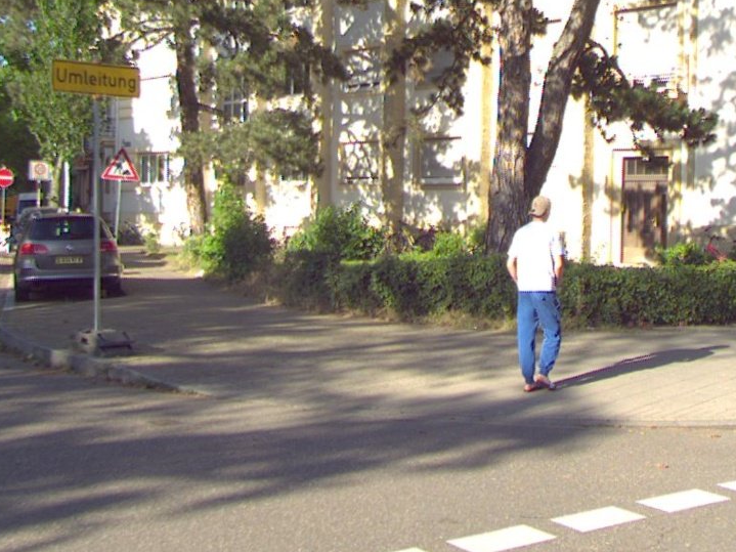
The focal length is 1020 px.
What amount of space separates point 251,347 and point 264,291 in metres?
5.51

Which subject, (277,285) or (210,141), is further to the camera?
(210,141)

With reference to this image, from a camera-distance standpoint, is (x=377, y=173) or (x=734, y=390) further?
(x=377, y=173)

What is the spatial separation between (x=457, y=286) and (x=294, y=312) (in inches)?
89.4

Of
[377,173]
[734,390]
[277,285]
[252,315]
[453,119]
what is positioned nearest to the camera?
[734,390]

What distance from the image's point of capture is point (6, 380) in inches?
362

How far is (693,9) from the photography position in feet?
84.8

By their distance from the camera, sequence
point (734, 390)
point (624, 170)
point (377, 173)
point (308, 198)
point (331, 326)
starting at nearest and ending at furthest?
1. point (734, 390)
2. point (331, 326)
3. point (624, 170)
4. point (377, 173)
5. point (308, 198)

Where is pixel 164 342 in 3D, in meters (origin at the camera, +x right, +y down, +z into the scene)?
(-2.17, 0.68, 10.92)

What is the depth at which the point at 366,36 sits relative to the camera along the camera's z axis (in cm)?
3439

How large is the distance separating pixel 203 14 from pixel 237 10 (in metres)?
1.69

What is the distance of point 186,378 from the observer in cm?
940

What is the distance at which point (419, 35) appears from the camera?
18.4 metres

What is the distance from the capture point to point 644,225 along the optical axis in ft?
90.3

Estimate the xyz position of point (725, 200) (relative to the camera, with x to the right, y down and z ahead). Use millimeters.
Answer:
(8901, -1832, 25091)

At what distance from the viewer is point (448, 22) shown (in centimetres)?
1865

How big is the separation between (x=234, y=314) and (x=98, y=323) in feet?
5.83

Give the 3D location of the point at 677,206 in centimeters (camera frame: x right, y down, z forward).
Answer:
(808, -175, 2637)

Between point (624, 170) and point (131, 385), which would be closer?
point (131, 385)

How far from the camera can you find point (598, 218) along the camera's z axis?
28.1m

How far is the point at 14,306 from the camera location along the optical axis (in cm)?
1499

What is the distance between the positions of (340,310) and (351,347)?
315cm

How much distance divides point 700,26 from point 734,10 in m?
0.92
